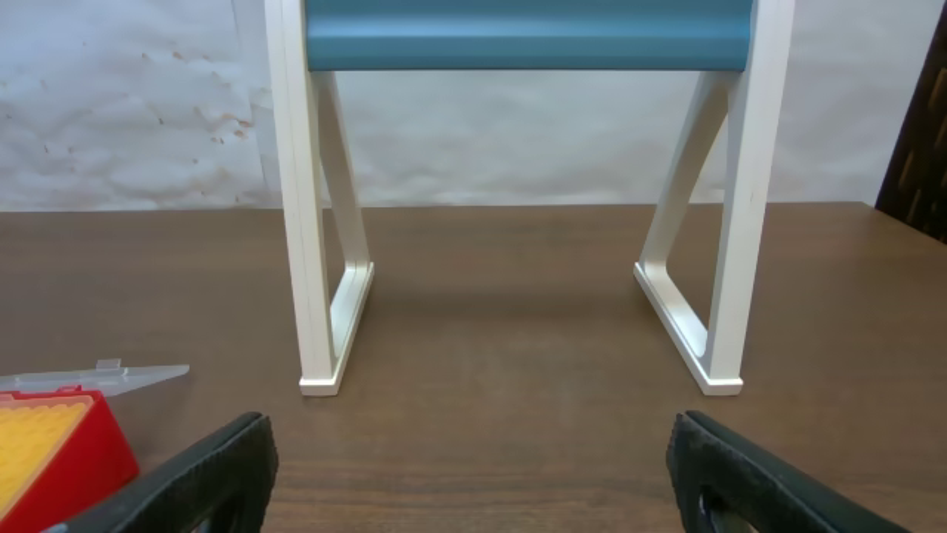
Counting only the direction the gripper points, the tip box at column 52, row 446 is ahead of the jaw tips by 8.9 cm.
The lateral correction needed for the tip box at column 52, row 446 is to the left.
